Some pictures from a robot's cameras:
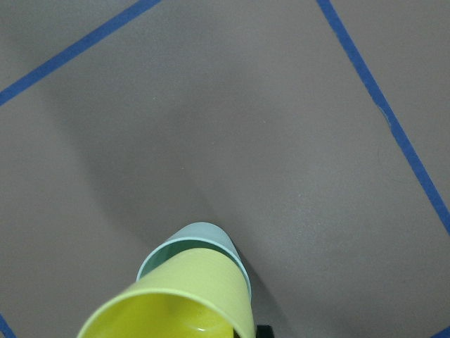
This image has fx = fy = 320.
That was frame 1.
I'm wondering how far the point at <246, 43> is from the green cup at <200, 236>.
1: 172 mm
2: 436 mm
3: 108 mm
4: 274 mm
1
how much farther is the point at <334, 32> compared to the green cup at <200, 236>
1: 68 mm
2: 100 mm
1
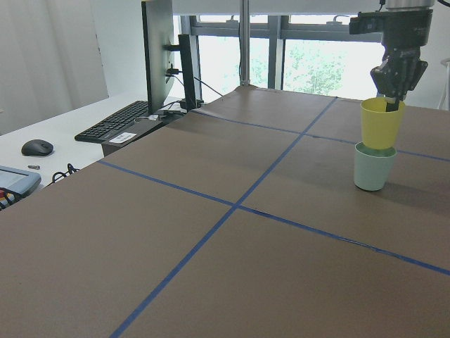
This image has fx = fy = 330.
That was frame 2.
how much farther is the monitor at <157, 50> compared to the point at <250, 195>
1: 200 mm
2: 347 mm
2
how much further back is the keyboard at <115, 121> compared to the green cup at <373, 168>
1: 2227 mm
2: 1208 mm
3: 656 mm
3
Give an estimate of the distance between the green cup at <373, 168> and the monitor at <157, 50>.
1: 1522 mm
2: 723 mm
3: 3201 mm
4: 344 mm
2
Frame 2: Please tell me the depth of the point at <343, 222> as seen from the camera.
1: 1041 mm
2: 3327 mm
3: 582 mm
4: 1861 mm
3
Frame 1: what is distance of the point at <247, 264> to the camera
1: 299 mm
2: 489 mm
1
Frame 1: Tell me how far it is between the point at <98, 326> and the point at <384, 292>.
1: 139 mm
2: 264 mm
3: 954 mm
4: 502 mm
2
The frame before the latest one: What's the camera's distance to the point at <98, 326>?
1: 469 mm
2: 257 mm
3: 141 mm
3
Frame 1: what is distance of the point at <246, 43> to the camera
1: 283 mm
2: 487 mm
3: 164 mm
1
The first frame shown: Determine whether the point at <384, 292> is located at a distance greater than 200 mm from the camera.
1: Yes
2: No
1
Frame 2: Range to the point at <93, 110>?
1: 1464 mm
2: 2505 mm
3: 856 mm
1
